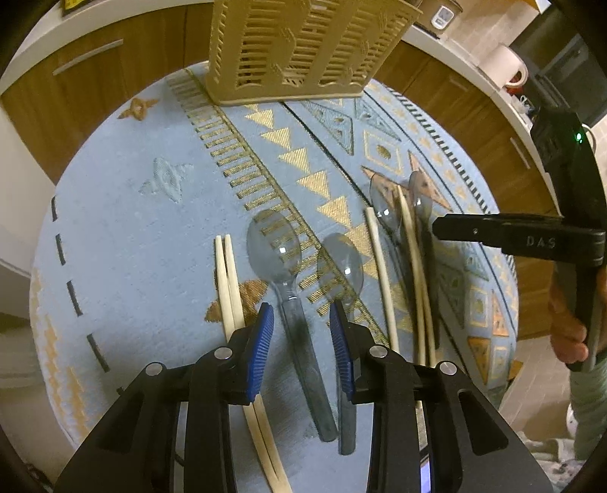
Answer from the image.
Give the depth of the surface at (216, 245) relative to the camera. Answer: 14.2 cm
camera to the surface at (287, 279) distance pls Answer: 15.2 cm
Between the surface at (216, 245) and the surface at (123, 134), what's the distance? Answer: 14.5 cm
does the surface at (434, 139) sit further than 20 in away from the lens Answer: No
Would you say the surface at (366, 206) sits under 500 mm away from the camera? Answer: Yes
